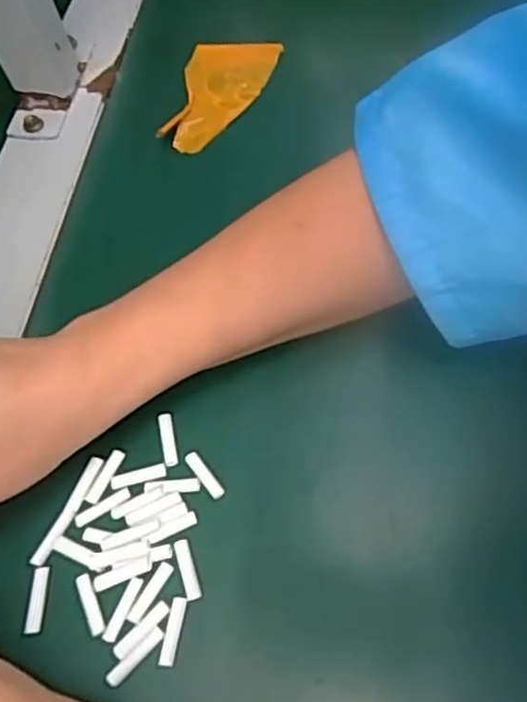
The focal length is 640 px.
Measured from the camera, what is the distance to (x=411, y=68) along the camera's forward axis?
0.892 feet

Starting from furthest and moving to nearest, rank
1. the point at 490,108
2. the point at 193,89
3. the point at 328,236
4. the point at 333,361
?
the point at 193,89 > the point at 333,361 > the point at 328,236 > the point at 490,108

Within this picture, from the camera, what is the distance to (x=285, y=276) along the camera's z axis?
0.280m

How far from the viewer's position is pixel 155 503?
292 mm

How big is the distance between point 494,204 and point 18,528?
0.777 feet

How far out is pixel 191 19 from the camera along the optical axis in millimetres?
441

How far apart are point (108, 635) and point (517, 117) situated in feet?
0.829

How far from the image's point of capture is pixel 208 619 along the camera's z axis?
275 millimetres

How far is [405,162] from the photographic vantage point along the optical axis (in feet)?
0.866

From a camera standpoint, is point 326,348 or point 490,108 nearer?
point 490,108

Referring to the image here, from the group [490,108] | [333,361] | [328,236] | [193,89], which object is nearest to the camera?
[490,108]

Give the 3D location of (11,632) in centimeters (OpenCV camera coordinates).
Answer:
(-8.9, 10.1, 28.1)

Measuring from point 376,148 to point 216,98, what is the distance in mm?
158

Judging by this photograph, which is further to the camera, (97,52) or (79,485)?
(97,52)

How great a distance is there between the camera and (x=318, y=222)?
0.279m

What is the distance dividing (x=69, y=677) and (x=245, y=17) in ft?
1.346

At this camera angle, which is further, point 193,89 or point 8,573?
point 193,89

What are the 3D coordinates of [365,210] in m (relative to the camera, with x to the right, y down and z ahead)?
(0.048, -0.066, 0.278)

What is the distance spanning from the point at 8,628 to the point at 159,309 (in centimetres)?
13.1

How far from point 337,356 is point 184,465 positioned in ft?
0.273

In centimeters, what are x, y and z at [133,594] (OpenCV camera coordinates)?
(-4.6, 9.0, 28.1)

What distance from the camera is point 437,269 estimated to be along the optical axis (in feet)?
0.864

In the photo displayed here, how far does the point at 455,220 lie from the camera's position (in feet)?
0.831
